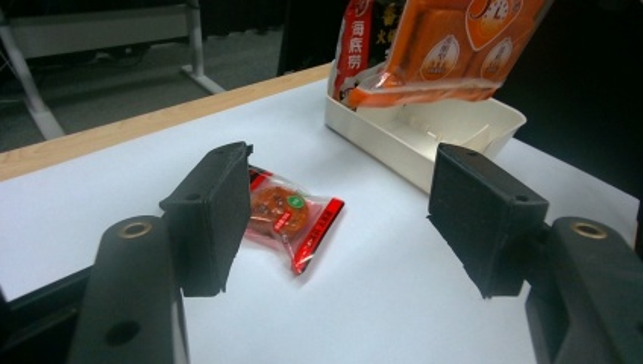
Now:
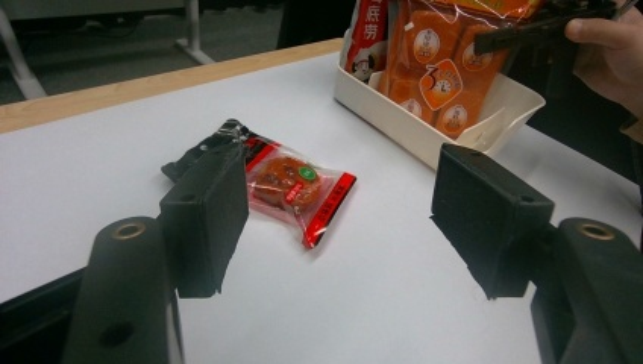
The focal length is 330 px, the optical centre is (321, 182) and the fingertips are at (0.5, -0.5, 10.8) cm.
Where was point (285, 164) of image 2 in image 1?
[275, 194]
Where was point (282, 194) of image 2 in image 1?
[271, 224]
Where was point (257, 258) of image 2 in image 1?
[248, 286]
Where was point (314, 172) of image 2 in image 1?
[303, 200]
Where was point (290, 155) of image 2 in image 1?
[280, 184]
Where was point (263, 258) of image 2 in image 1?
[254, 286]
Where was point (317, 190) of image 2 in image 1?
[305, 217]
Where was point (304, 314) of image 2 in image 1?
[292, 338]
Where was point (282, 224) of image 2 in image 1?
[272, 252]
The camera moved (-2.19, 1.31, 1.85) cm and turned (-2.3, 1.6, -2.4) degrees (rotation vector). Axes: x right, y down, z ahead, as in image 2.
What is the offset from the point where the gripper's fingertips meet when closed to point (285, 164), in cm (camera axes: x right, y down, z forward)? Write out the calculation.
Match in image 1: (275, 194)
Lens distortion: small
Corrected for the turn = (275, 194) rotated by (2.3, -1.6, 2.4) degrees = (265, 179)
Shift in x = 265 - 285 = -20 px
Pixels from centre = 265 - 321 = -56 px
Depth = (focal length * move right - pixels from centre * move ahead) / shift = (330 * (-2.19) - (-56) * 1.85) / (-20) = (-722.7 - (-103.6)) / (-20) = -619.1 / (-20) = 31.0 cm
Right of the camera = (x - centre x) * depth / focal length = (285 - 321) * 31.0 / 330 = -3.4 cm
Down from the camera = (y - centre y) * depth / focal length = (164 - 182) * 31.0 / 330 = -1.7 cm
Offset = (right, down, depth) - fingertips = (-3.4, -1.7, 31.0) - (0.5, -0.5, 10.8) = (-3.9, -1.2, 20.2) cm
Would closing now pinch that exact spot? no
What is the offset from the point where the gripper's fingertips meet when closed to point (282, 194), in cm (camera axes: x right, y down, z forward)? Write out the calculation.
Match in image 1: (271, 224)
Lens distortion: small
Corrected for the turn = (271, 224) rotated by (2.3, -1.6, 2.4) degrees = (260, 208)
Shift in x = 260 - 282 = -22 px
Pixels from centre = 260 - 321 = -61 px
Depth = (focal length * move right - pixels from centre * move ahead) / shift = (330 * (-2.19) - (-61) * 1.85) / (-22) = (-722.7 - (-112.85)) / (-22) = -609.85 / (-22) = 27.7 cm
Right of the camera = (x - centre x) * depth / focal length = (282 - 321) * 27.7 / 330 = -3.3 cm
Down from the camera = (y - centre y) * depth / focal length = (194 - 182) * 27.7 / 330 = 1.0 cm
Offset = (right, down, depth) - fingertips = (-3.3, 1.0, 27.7) - (0.5, -0.5, 10.8) = (-3.8, 1.5, 16.9) cm
Would closing now pinch that exact spot? no
